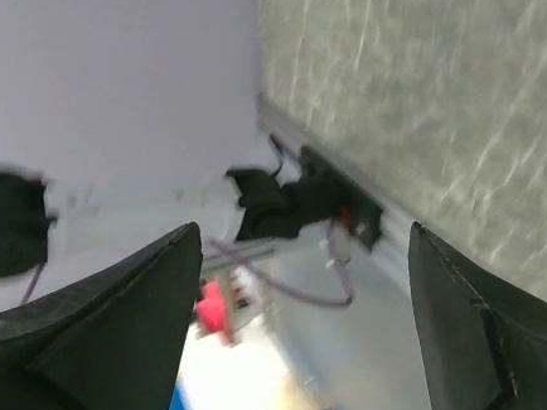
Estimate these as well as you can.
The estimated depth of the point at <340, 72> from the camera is 22in.
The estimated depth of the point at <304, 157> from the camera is 28in.
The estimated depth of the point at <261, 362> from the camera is 99in.
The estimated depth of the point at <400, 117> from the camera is 19in.
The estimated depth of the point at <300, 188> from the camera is 24in.
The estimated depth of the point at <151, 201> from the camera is 21in.
